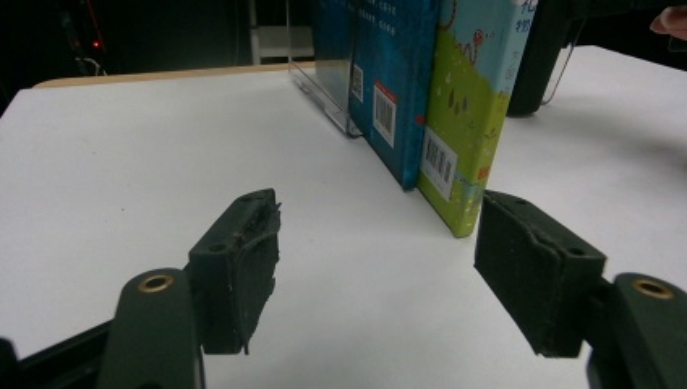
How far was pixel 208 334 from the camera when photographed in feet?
0.238

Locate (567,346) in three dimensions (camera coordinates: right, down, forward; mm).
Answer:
(48, 32, 74)

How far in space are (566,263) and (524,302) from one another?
1.7 centimetres

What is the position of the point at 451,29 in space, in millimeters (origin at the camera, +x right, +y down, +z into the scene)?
(56, -86, 183)

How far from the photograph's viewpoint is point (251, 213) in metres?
0.084

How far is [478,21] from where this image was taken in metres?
0.164

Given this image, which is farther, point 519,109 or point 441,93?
point 519,109

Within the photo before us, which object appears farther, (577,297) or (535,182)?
(535,182)

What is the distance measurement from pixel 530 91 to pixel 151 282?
0.373 metres

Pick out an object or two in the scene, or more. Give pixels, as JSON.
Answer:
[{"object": "blue book", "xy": [397, 89]}]

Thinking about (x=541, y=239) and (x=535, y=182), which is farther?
(x=535, y=182)

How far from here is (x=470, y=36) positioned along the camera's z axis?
17.0 centimetres

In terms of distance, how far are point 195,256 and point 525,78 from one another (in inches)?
14.23

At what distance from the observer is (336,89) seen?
1.083 feet

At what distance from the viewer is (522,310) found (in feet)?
0.269

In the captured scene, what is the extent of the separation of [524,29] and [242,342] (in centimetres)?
16.2

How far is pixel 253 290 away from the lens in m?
0.079

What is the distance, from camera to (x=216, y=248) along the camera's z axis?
70 millimetres
